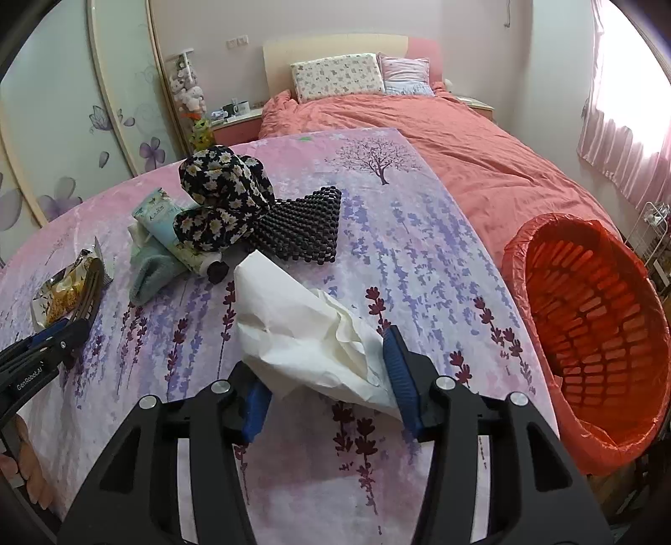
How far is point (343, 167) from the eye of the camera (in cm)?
25.6

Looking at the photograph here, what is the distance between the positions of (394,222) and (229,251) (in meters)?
0.125

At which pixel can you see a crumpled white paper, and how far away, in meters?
(302,323), 0.093 meters

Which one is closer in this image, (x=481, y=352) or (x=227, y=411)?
(x=227, y=411)

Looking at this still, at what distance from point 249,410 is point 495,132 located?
60.60 inches

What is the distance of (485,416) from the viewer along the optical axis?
2.41 inches

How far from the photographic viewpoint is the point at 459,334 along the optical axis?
0.127m

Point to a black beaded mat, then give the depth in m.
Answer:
(306, 226), 0.170 m

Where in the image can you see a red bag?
(596, 331)

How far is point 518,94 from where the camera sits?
166.2 centimetres

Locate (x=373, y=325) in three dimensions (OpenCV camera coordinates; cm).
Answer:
(2.0, 2.8, 13.5)

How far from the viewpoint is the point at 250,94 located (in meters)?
1.568

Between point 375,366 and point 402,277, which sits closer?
point 375,366

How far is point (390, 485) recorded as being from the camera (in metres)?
0.081

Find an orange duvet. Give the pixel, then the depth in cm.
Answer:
(461, 142), 90.8 cm

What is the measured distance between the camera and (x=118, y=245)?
209 mm

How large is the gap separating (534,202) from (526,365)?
744mm

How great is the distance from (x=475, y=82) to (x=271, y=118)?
6.334ft

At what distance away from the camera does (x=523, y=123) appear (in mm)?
1781

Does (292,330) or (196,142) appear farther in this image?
(196,142)

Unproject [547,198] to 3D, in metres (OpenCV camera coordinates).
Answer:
(0.697, -0.247, 0.616)
